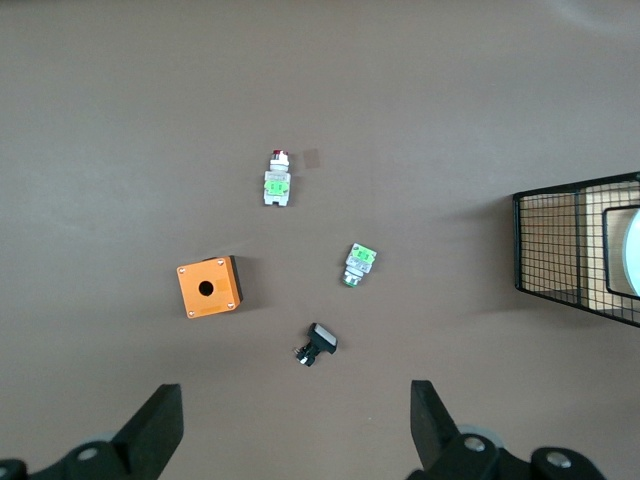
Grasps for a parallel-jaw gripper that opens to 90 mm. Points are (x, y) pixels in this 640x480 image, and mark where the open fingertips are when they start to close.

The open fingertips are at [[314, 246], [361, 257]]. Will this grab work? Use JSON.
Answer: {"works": false, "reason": "finger_hits_object"}

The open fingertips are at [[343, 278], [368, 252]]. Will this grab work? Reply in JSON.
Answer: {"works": false, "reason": "finger_hits_object"}

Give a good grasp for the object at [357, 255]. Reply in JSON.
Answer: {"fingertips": [[339, 258], [372, 272]]}

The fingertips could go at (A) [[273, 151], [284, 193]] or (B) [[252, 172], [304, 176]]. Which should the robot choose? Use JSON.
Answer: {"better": "B", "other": "finger_hits_object"}

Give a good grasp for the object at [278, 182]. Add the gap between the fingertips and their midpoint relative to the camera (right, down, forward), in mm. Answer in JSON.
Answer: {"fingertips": [[260, 177], [296, 180]], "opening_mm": 57, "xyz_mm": [-70, -102, 605]}

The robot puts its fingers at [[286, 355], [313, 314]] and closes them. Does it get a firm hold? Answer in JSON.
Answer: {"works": false, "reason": "slips"}

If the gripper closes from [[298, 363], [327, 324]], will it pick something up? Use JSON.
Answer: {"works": true}

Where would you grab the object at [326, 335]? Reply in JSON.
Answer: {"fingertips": [[301, 365], [327, 323]]}

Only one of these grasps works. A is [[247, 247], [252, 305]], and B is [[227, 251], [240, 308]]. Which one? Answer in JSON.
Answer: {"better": "B", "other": "misses"}

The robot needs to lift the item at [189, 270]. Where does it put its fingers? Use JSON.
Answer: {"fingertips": [[208, 255], [244, 302]]}

